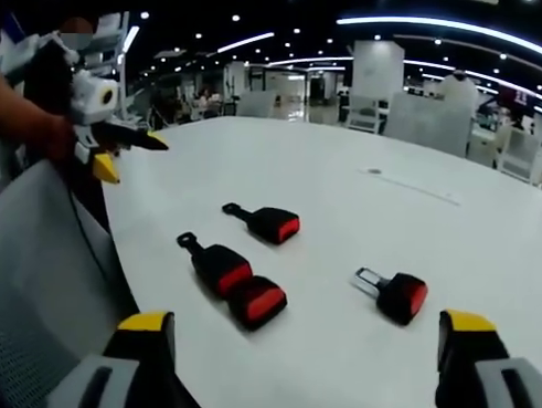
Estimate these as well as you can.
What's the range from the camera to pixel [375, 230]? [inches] 13.7 inches
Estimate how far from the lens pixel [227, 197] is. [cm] 47.8 centimetres
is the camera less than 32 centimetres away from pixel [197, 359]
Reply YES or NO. YES
